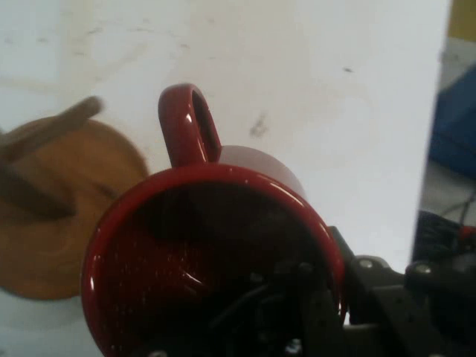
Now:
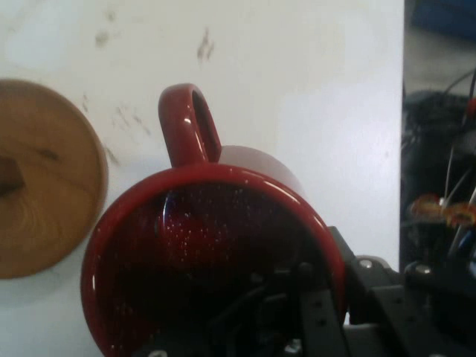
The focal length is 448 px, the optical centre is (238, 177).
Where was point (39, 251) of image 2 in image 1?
[74, 277]
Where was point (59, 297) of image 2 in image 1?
[79, 327]
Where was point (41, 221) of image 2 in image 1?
[84, 249]
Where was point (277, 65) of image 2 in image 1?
[318, 156]
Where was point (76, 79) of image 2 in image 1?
[142, 133]
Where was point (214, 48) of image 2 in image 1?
[266, 131]
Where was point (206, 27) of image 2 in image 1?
[262, 113]
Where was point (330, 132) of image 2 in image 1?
[356, 222]
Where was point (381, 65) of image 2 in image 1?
[405, 173]
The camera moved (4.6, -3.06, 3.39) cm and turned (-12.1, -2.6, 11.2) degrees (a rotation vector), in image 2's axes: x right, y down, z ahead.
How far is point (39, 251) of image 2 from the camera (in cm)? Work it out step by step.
In image 1: (74, 277)
Lens distortion: small
Without the rotation = (74, 277) rotated by (12.1, 2.6, -11.2) degrees = (114, 207)
Shift in x = 114 - 39 = 75 px
Pixels from centre = 114 - 238 = -124 px
Depth = (focal length * move right - pixels from centre * move ahead) / shift = (448 * 4.6 - (-124) * 3.39) / 75 = (2060.8 - (-420.36)) / 75 = 2481.16 / 75 = 33.1 cm
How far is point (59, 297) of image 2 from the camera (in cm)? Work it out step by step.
In image 1: (79, 327)
Lens distortion: small
Without the rotation = (79, 327) rotated by (12.1, 2.6, -11.2) degrees = (130, 250)
Shift in x = 130 - 59 = 71 px
Pixels from centre = 130 - 238 = -108 px
Depth = (focal length * move right - pixels from centre * move ahead) / shift = (448 * 4.6 - (-108) * 3.39) / 71 = (2060.8 - (-366.12)) / 71 = 2426.92 / 71 = 34.2 cm
